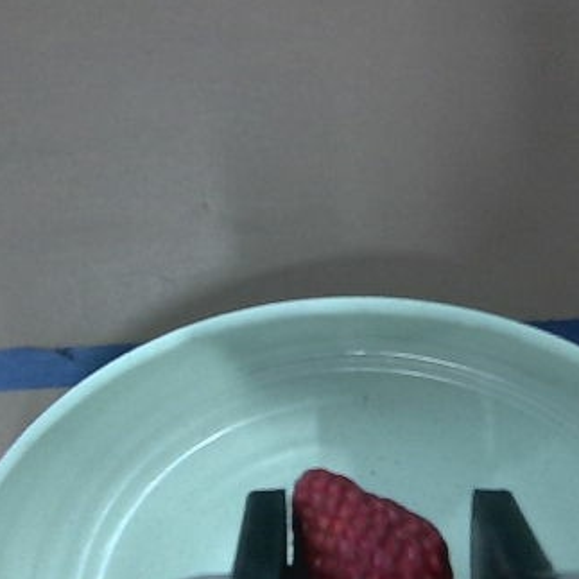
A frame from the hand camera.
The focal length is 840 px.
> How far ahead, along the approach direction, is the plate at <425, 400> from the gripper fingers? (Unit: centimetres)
3.0
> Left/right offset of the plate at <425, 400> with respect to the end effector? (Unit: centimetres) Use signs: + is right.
1.0
